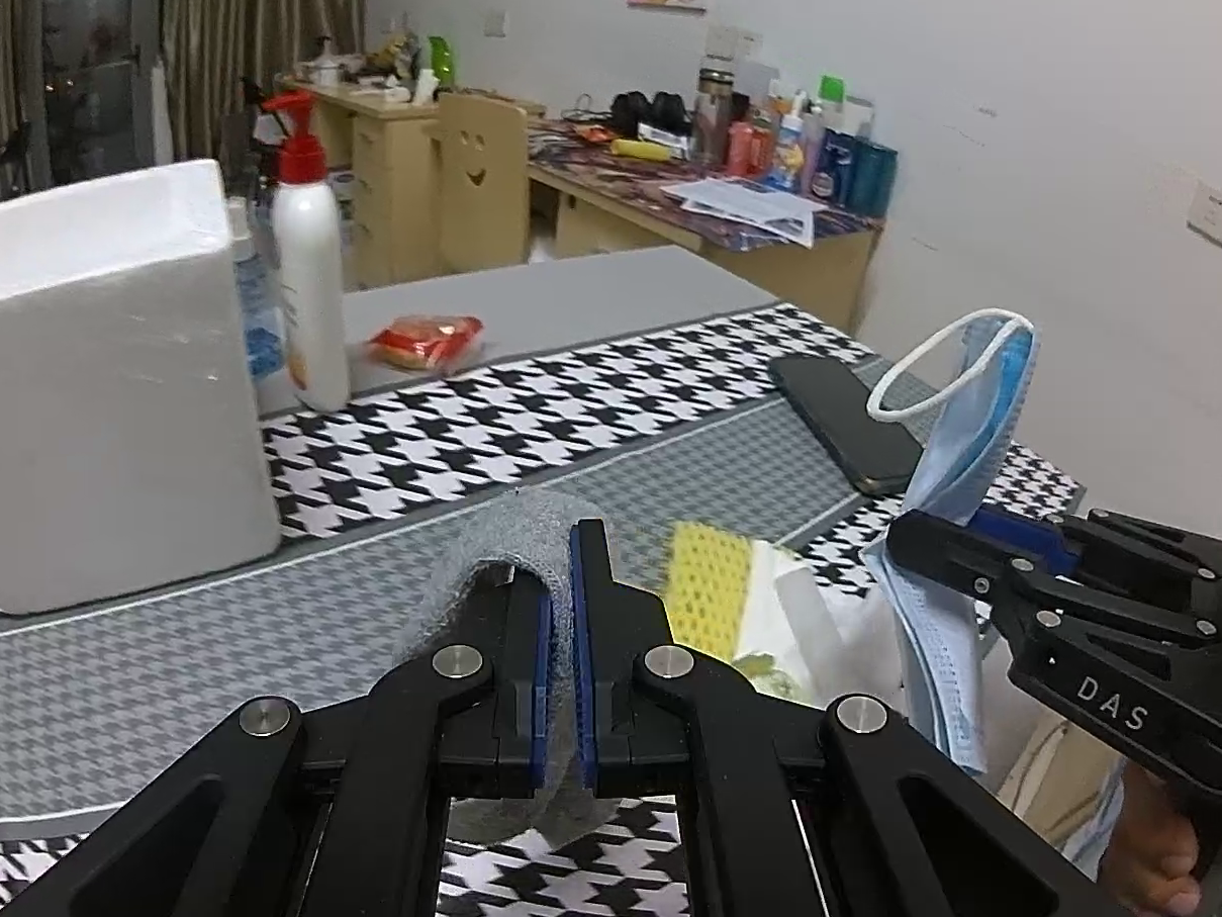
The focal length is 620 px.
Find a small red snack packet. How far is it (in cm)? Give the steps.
Position in the image: (429, 342)
Edge pixels: (369, 344), (473, 344)
Span in pixels = 473 - 369 = 104 px
Real span ~ 7.7 cm
Depth = focal length * real span / span in pixels = 620 * 7.7 / 104 = 45.9 cm
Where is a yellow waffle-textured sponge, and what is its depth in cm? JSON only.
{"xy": [701, 584], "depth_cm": 27.6}
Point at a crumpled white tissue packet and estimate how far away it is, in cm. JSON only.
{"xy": [797, 615], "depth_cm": 26.1}
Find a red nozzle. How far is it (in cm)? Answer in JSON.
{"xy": [301, 161], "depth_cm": 31.8}
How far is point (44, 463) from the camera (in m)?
0.188
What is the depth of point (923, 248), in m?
1.065
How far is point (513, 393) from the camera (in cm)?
42.9
